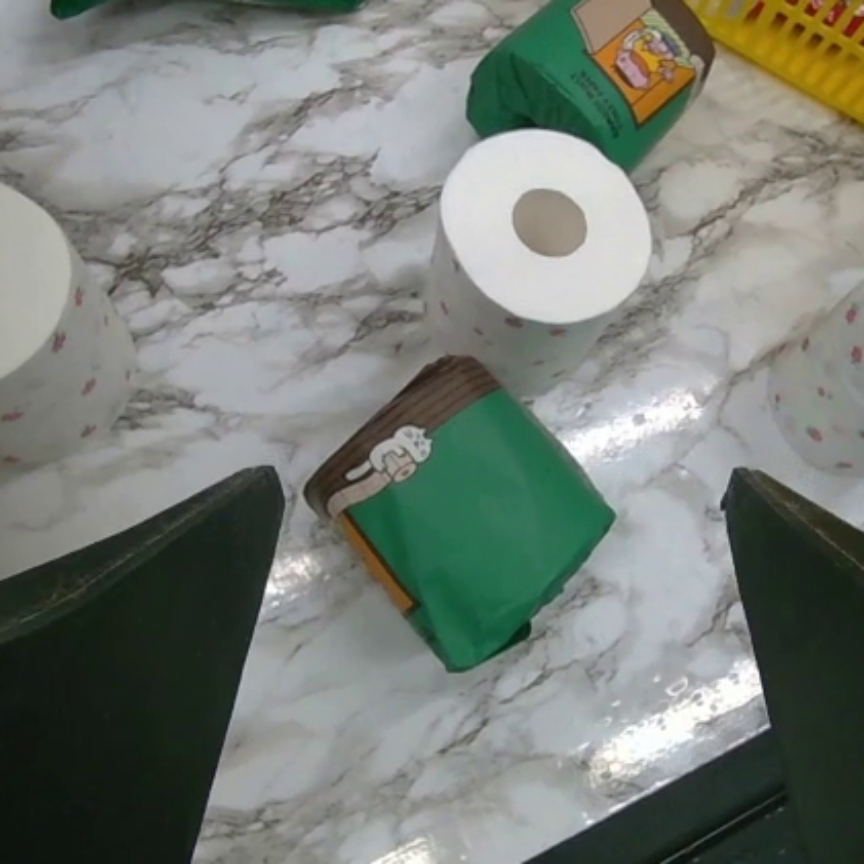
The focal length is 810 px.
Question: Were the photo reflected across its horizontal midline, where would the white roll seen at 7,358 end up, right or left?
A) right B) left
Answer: B

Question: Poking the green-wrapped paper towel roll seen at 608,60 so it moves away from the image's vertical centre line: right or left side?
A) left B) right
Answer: A

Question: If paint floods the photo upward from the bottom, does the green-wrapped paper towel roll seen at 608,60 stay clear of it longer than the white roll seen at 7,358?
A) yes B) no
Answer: A

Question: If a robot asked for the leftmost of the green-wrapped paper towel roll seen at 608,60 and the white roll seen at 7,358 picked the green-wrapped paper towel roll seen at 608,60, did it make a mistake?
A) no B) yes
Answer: B

